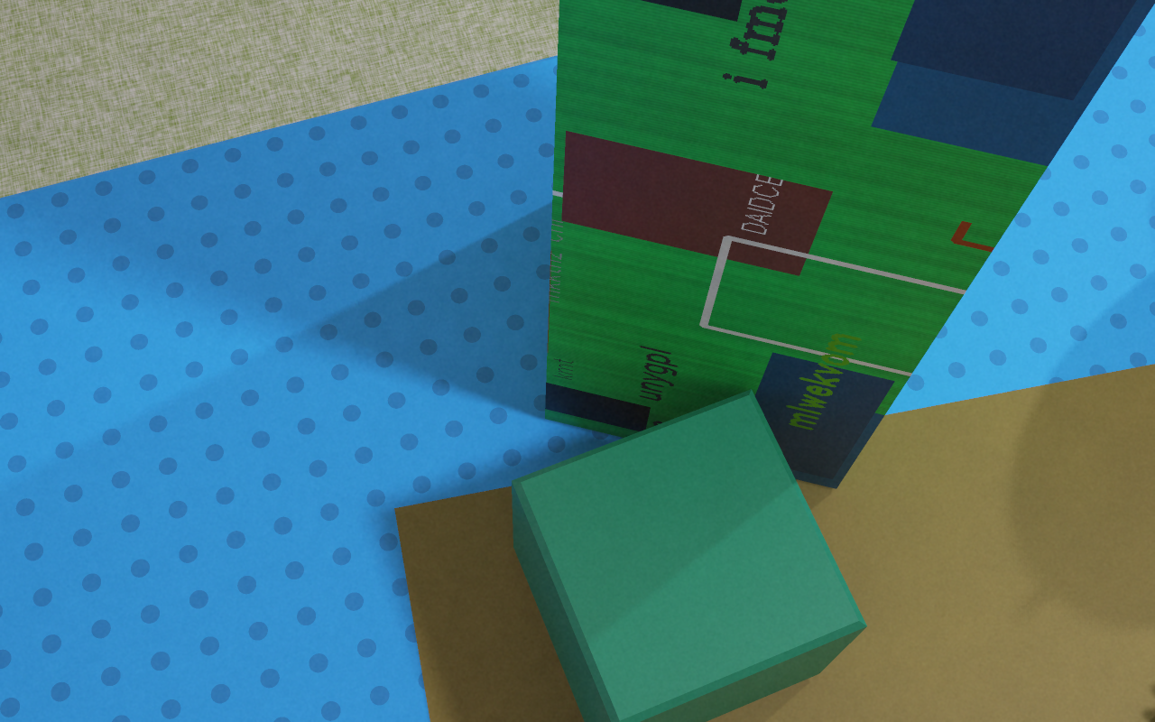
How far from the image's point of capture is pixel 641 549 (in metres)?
0.279

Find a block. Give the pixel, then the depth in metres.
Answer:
(681, 569), 0.278 metres

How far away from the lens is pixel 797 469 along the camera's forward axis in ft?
1.095

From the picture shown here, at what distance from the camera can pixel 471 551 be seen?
331mm

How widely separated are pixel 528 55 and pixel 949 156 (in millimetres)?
1059

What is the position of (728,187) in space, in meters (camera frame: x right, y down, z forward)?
(0.024, -0.027, 0.227)

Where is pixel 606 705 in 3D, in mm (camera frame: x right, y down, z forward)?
(5, 64, 269)

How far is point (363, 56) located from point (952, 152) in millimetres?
1075

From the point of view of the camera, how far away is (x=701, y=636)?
27.3cm

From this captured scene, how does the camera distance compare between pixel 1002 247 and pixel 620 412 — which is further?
pixel 1002 247

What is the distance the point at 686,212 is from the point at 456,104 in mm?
154

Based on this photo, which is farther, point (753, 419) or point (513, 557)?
point (513, 557)

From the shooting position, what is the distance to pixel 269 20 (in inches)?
48.80

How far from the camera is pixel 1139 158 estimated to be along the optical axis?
0.378m

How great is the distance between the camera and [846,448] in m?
0.315

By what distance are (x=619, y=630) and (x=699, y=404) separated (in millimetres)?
60

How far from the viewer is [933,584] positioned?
1.089 ft
